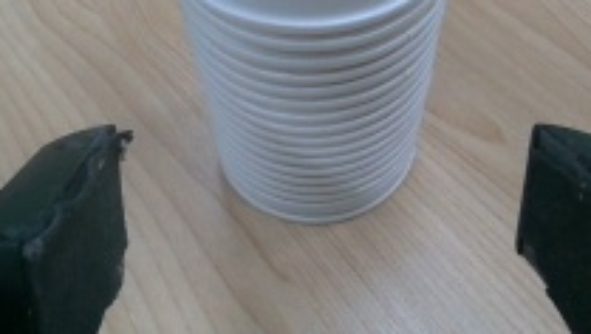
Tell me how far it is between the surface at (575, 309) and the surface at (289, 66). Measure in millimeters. 81
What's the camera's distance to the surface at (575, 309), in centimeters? 9.0
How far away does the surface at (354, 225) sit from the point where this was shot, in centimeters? 21.2
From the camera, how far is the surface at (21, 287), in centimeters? 6.5
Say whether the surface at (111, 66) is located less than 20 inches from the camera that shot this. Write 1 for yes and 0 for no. 1
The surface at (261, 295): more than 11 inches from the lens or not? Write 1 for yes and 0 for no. 0
